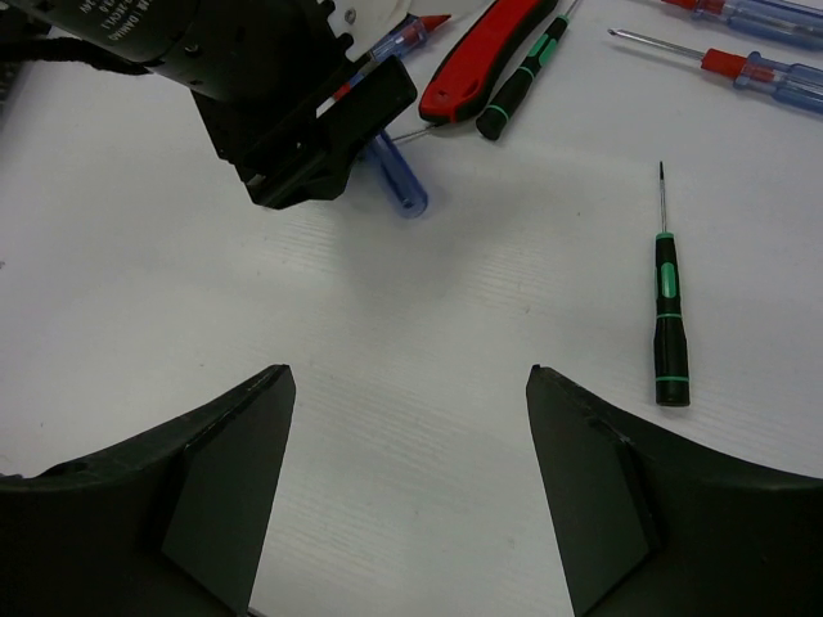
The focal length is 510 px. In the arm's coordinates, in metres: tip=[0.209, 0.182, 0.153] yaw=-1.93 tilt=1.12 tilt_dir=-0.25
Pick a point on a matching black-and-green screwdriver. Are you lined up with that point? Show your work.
Matching black-and-green screwdriver: pixel (493, 121)
Spot straight below the gripper: (469, 406)
Error right in the picture ≈ 0.022 m
Error up in the picture ≈ 0.177 m
Picture right, in the arm's axes = (cos(yaw), sin(yaw)) = (cos(-1.93), sin(-1.93)) = (-0.352, -0.936)
Picture up, in the arm's axes = (-sin(yaw), cos(yaw)) = (0.936, -0.352)
Move = error right × picture right + error up × picture up = 0.022 × (-0.352, -0.936) + 0.177 × (0.936, -0.352) = (0.158, -0.083) m
New position = tip + move = (0.209, 0.182) + (0.158, -0.083) = (0.367, 0.099) m
Length of the move = √(0.158² + (-0.083)²) = 0.178 m
Lined up (within 0.02 m)? 0.178 ≥ 0.02, so no
